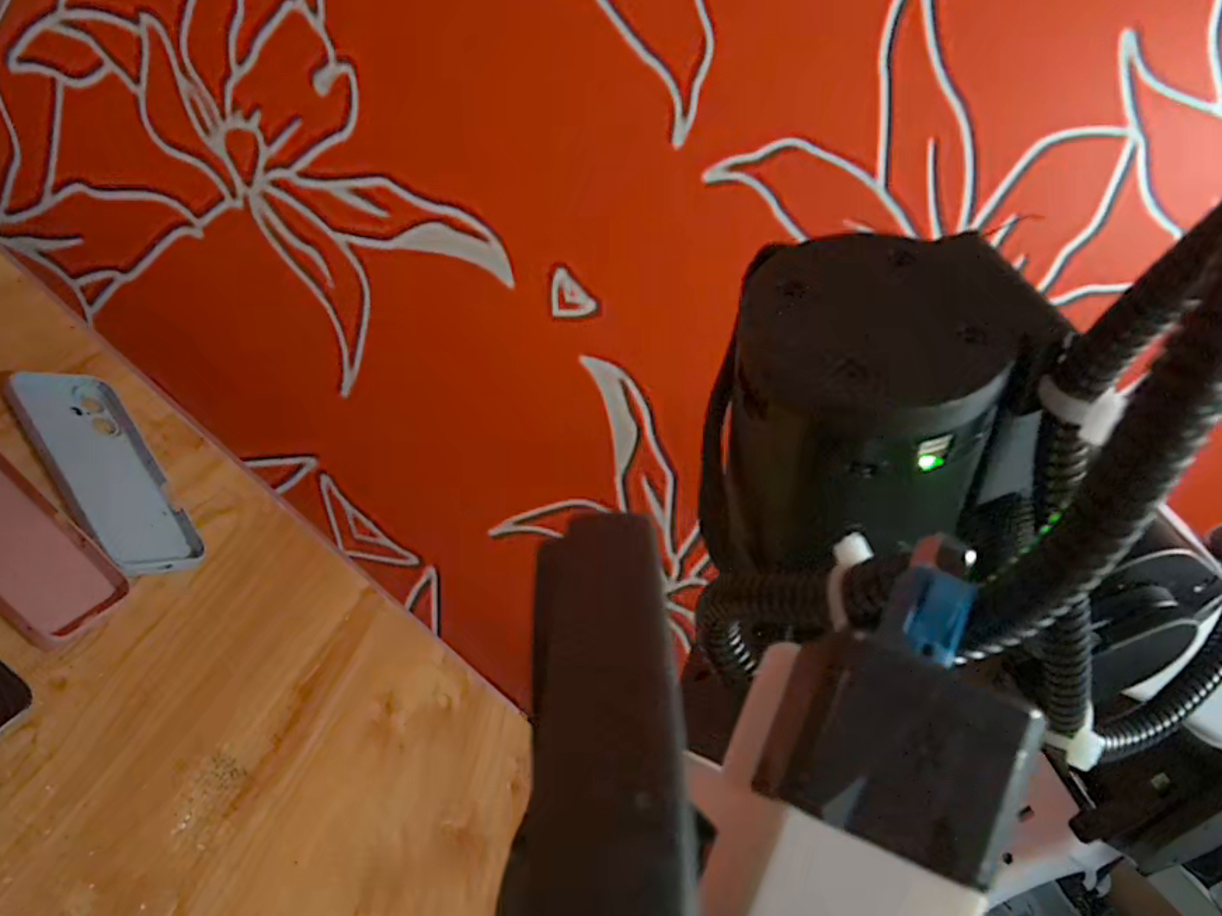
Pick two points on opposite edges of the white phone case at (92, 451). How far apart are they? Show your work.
True size: about 15.2 cm
Opposite edges: (46, 373), (165, 573)
Size in pixels = sqrt((165 - 46)^2 + (573 - 373)^2) = 233 px
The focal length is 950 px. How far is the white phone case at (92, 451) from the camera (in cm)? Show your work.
Depth = focal length * true size / size in pixels = 950 * 15.2 / 233 = 62.0 cm
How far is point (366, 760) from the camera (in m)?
0.64
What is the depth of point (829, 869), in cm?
12.5
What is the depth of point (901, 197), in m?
0.67
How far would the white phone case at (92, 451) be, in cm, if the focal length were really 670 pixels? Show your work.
Depth = focal length * true size / size in pixels = 670 * 15.2 / 233 = 43.7 cm
